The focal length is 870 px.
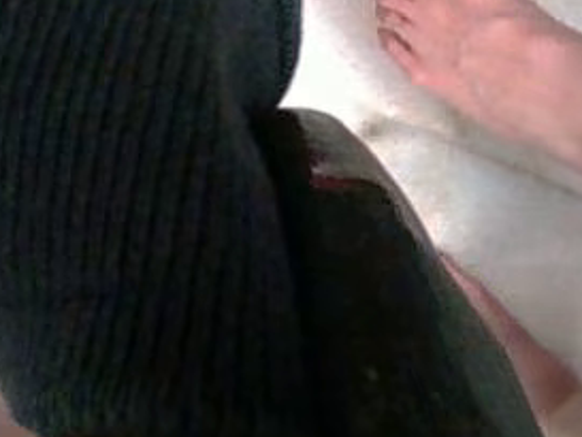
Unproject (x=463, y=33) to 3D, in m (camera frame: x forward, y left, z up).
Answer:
(0.535, -0.101, 0.111)

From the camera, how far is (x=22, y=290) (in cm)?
5.8

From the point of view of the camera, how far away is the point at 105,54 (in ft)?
0.204

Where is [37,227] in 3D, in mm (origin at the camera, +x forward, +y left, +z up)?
(58, 18, -1)

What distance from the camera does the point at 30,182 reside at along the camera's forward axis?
0.059m

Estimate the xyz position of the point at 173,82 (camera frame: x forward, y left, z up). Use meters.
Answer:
(0.063, 0.009, 0.010)

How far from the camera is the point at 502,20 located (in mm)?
524

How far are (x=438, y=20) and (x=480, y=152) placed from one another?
0.623 ft

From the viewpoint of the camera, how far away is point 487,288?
72.6 centimetres

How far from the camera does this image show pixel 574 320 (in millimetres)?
750

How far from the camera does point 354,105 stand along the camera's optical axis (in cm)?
68.1

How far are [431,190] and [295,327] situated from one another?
0.652m

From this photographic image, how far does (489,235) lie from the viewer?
720mm

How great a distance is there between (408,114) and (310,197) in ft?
2.076

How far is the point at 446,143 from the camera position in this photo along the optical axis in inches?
27.63

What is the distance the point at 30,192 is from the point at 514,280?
2.296ft

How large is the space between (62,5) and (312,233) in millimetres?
26
